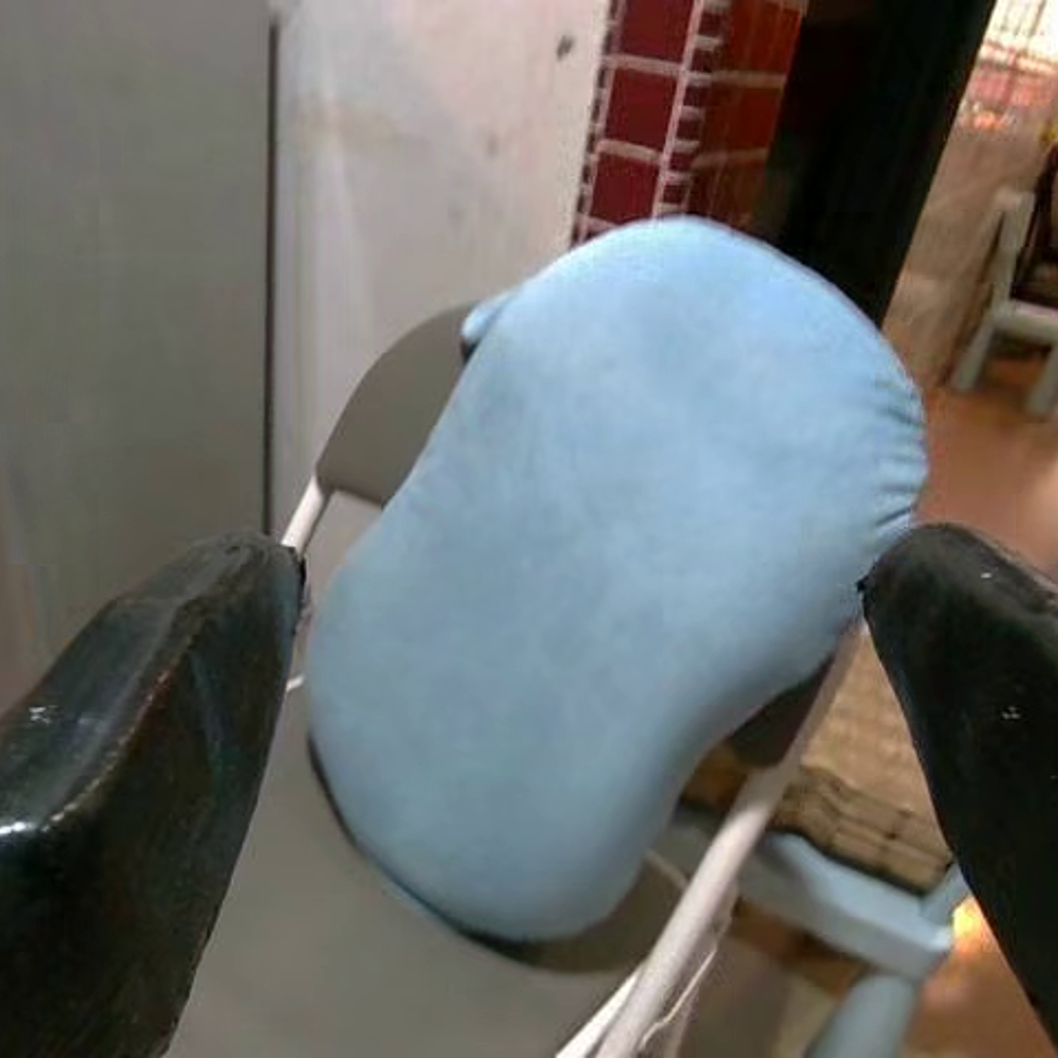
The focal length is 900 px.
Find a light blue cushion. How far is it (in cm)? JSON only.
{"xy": [622, 552], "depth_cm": 49.2}
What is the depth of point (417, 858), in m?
0.541
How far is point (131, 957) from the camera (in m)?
0.065
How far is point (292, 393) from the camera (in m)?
0.895
